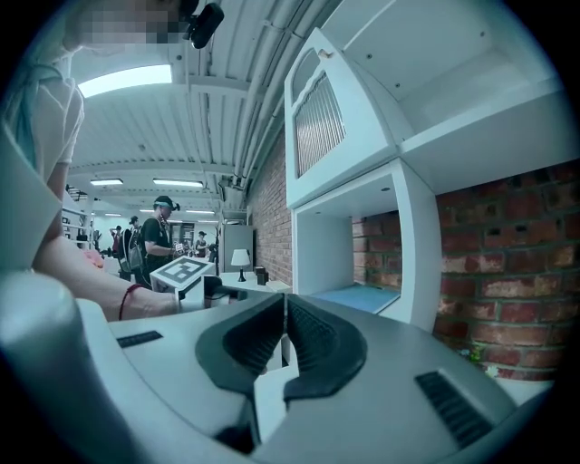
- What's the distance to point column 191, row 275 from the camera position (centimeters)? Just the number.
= 13.7
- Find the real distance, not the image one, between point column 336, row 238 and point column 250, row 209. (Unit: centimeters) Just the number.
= 286.6
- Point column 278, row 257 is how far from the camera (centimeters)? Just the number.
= 138.2
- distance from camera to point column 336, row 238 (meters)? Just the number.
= 0.415
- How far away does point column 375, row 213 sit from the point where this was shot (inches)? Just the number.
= 14.0
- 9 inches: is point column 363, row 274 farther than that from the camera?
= Yes
